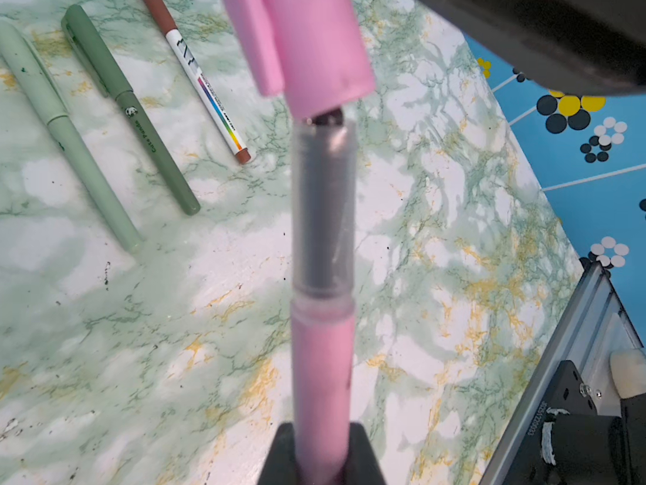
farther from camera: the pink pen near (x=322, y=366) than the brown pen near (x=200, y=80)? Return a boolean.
false
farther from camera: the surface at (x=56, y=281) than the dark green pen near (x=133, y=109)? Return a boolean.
false
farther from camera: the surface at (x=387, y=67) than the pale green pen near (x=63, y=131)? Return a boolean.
true
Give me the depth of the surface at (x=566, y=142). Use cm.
around 57.8 centimetres
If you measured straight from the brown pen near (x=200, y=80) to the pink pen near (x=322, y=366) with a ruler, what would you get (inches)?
around 10.0 inches
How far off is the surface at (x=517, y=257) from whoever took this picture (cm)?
around 47.8 centimetres
